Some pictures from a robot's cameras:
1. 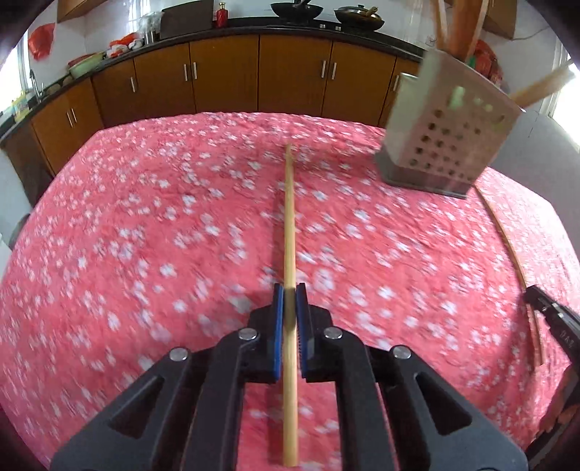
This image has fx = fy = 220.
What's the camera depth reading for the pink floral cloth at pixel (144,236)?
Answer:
147 millimetres
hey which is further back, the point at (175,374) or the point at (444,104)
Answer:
the point at (444,104)
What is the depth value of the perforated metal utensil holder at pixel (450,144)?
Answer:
159 millimetres
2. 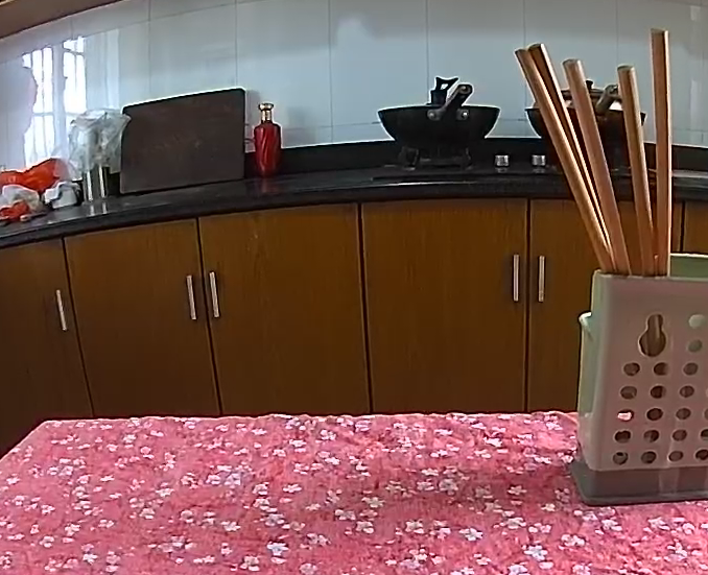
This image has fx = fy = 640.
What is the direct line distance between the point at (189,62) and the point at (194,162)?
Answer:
354 millimetres
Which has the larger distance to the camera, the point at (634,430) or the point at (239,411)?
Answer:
the point at (239,411)
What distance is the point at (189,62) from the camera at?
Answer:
2002 millimetres
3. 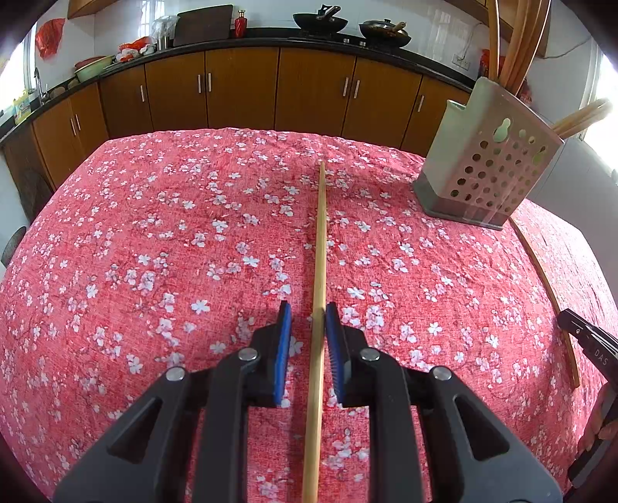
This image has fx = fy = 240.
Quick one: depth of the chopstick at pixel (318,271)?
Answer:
148 millimetres
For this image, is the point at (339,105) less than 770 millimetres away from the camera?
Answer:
no
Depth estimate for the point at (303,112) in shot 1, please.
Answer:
1192 millimetres
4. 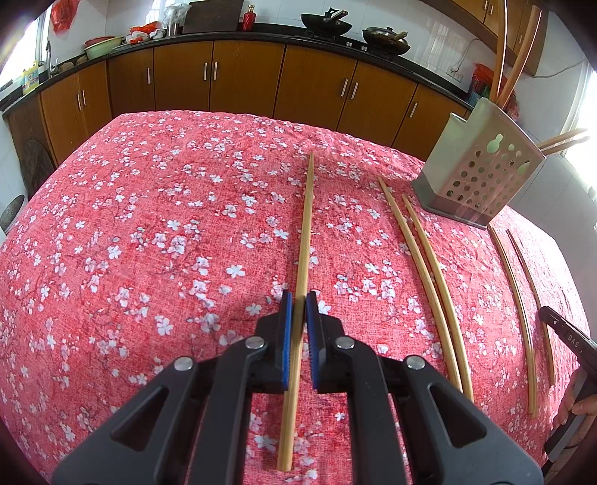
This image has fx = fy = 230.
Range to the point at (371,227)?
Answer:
189 millimetres
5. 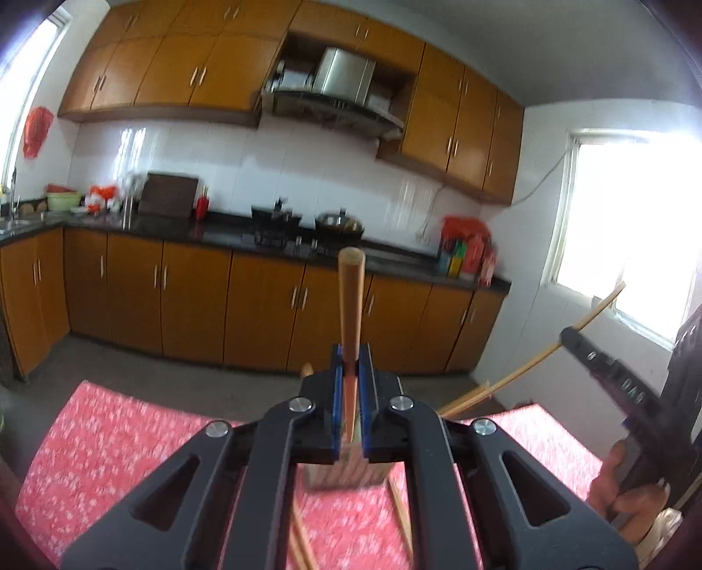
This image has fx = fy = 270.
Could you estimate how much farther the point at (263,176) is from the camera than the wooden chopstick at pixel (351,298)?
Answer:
1594 millimetres
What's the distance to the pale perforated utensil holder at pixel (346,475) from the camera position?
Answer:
322 millimetres
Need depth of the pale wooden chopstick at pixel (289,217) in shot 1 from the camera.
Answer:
163 millimetres
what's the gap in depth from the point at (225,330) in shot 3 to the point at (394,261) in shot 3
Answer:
48 millimetres
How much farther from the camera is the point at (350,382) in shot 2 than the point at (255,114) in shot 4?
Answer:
397 millimetres
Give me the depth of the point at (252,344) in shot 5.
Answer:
1428 millimetres
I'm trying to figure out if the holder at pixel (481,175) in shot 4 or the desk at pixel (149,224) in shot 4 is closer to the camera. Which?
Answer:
the desk
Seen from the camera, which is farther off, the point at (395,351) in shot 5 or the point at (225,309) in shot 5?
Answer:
the point at (395,351) in shot 5
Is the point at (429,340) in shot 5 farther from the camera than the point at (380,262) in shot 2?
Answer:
yes
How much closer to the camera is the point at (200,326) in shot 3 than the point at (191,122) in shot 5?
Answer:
1272 millimetres
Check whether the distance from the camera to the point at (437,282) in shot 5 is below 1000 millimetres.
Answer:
no
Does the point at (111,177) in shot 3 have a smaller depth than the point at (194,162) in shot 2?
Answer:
yes
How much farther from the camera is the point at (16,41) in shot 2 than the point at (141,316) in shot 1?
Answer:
1926 millimetres
